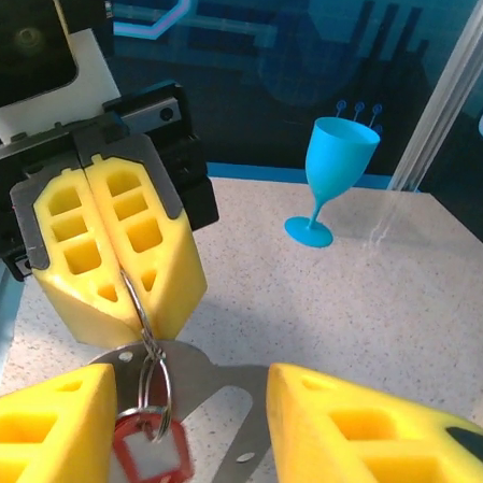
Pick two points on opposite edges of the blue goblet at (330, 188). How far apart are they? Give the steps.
Physical span ≈ 18.2 cm
Endpoints: (314, 246), (350, 121)
Span in pixels = √((350 − 314)² + (246 − 121)²) = 130 px
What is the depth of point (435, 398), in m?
0.428
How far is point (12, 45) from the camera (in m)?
0.127
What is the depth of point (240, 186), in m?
0.727
